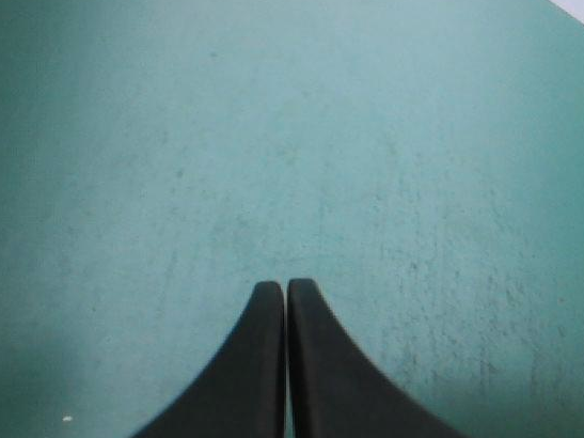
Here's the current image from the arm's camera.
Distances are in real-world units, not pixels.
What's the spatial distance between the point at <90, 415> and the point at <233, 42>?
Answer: It's about 0.223 meters.
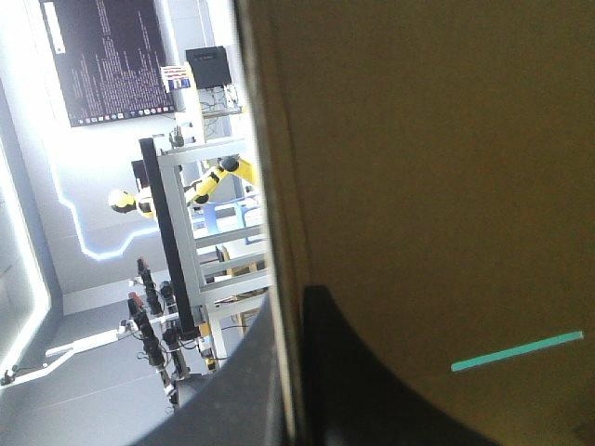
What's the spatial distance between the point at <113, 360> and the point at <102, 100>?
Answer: It's about 2.401 meters.
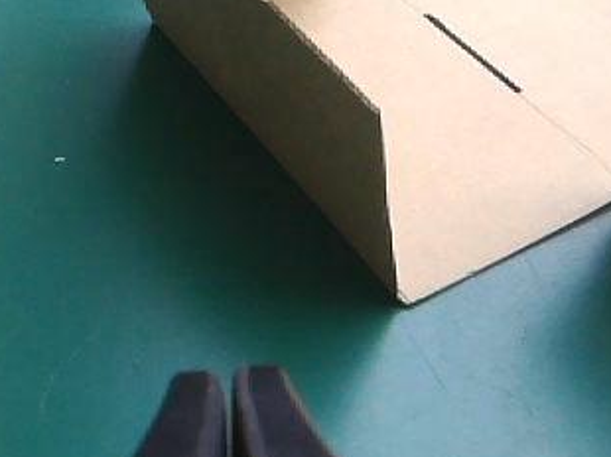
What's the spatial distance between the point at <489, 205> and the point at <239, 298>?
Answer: It's about 0.098 meters.
